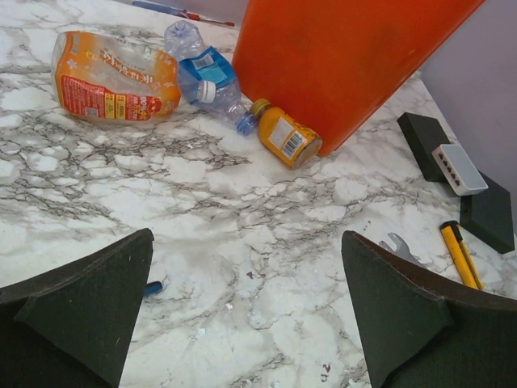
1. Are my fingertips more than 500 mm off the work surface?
No
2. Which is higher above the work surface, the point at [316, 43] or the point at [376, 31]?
The point at [376, 31]
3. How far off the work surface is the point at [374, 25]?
About 212 mm
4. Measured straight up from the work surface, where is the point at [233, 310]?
About 0 mm
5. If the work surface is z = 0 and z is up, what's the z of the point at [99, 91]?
About 58 mm
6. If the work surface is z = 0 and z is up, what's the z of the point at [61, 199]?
About 0 mm
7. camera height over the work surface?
About 352 mm
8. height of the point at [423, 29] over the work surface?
About 238 mm
